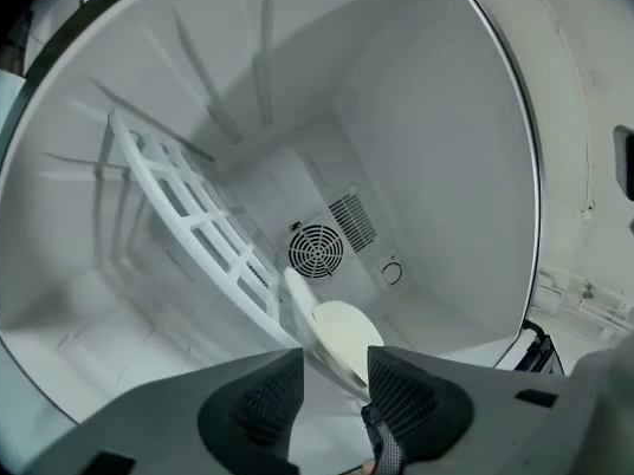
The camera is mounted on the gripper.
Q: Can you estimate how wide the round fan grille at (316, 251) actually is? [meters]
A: 0.079 m
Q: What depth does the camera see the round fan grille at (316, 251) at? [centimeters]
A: Somewhere near 24.4 cm.
